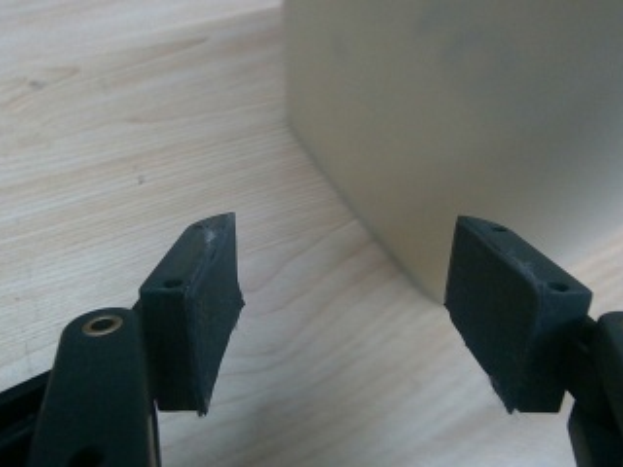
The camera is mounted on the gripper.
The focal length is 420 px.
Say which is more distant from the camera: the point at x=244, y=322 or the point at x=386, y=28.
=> The point at x=244, y=322 is deeper.
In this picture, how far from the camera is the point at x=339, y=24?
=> It's about 13.5 centimetres away.
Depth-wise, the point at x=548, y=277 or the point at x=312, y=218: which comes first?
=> The point at x=548, y=277 is in front.
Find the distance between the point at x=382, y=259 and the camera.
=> 17.0 centimetres from the camera.
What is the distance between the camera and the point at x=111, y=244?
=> Depth: 16.8 centimetres.
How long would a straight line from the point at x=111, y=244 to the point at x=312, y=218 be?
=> Just about 8.2 centimetres.
